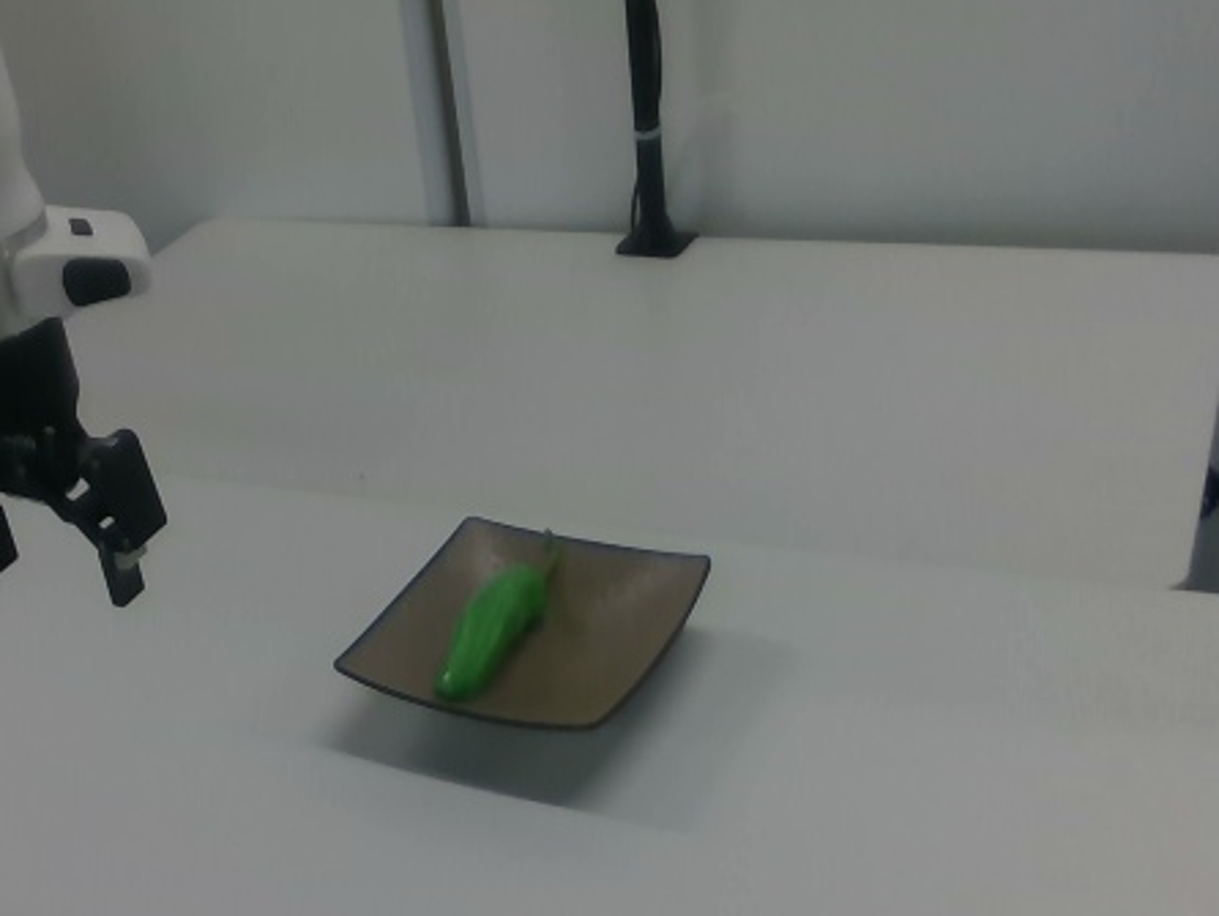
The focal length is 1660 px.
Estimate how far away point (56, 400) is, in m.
0.847
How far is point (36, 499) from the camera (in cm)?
88.8
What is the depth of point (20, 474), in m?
0.869
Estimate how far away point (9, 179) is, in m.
0.785
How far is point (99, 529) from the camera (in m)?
0.876
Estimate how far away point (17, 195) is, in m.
0.790
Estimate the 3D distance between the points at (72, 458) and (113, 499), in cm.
3.1
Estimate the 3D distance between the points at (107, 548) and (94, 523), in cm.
1.5
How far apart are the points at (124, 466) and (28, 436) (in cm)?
5.4
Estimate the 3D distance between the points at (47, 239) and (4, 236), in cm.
2.5
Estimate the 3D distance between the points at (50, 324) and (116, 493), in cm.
9.1
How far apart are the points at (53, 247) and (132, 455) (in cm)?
11.6
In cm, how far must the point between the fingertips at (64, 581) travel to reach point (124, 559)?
6.5
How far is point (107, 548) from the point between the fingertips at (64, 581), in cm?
6.9
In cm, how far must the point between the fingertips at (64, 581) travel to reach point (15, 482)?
7.3
